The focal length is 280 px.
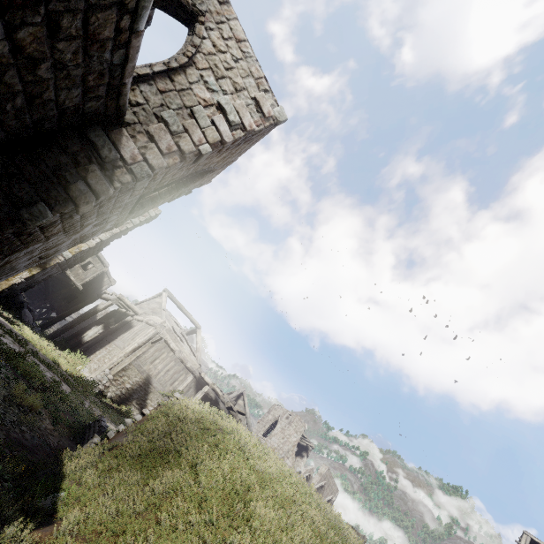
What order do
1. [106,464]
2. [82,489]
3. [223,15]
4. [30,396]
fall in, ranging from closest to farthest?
[82,489] → [106,464] → [223,15] → [30,396]

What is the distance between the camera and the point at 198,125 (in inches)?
278

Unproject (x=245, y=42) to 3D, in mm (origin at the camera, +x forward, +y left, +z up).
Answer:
(7996, 765, 6484)

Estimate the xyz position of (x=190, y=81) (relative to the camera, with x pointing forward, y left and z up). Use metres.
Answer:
(7.00, 2.03, 4.72)

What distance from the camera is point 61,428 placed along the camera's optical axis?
8.61 meters

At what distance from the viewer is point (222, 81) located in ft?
24.7

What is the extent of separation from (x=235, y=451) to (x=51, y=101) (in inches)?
274

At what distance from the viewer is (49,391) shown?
10294 millimetres

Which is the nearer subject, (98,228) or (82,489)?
(82,489)

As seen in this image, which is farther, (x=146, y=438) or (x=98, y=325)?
(x=98, y=325)

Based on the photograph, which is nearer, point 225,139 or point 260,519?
point 260,519

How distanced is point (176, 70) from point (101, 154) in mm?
2925

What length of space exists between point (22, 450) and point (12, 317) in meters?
11.6

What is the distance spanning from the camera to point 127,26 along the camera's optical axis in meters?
3.84

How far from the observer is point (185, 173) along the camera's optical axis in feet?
27.4

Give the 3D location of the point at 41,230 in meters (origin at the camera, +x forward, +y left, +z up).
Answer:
(5.89, 4.80, 0.87)

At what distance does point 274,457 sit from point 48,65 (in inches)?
339

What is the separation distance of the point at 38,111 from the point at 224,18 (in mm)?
5884

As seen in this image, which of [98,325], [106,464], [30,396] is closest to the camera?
[106,464]

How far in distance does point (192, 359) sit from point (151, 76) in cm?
1929

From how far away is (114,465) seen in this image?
5518 mm

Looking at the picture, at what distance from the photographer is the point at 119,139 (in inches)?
235

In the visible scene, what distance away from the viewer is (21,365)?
10254 mm
